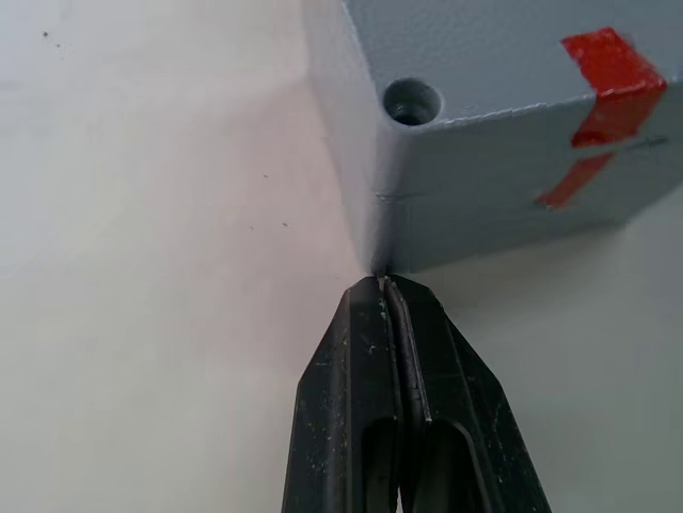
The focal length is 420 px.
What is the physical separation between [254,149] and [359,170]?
4.9 cm

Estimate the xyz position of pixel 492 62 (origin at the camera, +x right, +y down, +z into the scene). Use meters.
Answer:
(0.022, -0.028, 0.060)

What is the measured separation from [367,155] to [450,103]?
1.5 centimetres

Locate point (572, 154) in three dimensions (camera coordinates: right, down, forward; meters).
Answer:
(0.037, -0.016, 0.067)

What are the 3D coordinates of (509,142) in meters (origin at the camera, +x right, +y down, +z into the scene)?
(0.025, -0.017, 0.063)

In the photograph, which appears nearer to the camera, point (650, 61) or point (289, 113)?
point (650, 61)

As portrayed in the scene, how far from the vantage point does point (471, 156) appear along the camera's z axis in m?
0.06

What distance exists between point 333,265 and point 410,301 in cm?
3.0

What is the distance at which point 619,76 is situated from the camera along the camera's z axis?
60 mm

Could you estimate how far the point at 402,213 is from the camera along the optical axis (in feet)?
0.24

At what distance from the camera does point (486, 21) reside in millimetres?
64

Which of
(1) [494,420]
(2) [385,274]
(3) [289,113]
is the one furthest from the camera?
(3) [289,113]

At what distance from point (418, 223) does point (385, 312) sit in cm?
1.7

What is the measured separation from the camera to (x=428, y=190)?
6.8 cm

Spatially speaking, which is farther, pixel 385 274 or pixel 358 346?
pixel 385 274

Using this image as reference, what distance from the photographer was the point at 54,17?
13.4cm

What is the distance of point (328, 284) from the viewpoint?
0.10 metres

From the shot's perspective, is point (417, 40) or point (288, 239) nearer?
point (417, 40)

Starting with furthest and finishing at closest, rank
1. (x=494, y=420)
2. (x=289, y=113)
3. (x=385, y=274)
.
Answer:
(x=289, y=113) → (x=385, y=274) → (x=494, y=420)

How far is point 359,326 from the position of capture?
7.3 centimetres

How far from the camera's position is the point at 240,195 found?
0.351 ft
